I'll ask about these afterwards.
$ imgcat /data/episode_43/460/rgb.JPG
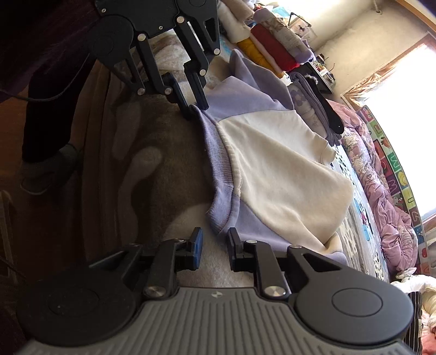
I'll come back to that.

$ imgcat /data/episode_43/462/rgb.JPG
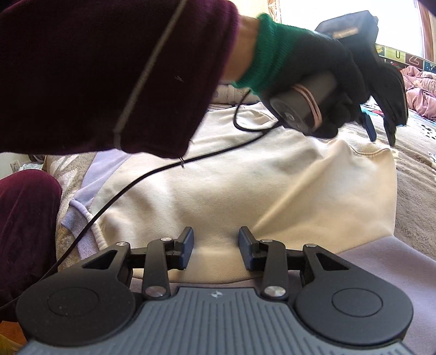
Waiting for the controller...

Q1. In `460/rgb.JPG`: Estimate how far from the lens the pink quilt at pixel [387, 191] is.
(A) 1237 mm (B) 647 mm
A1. (A)

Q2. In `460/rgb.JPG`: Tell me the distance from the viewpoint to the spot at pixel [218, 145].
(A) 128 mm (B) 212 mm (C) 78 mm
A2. (B)

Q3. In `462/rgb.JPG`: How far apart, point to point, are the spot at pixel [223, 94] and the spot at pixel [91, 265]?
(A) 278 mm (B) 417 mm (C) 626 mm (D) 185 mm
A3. (C)

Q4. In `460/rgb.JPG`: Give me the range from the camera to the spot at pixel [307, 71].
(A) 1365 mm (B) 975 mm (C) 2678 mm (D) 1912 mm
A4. (D)

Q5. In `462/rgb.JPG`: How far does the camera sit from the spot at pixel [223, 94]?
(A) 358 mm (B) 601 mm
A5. (B)

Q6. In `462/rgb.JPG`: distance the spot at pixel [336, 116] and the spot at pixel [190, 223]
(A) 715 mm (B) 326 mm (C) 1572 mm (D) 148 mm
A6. (D)

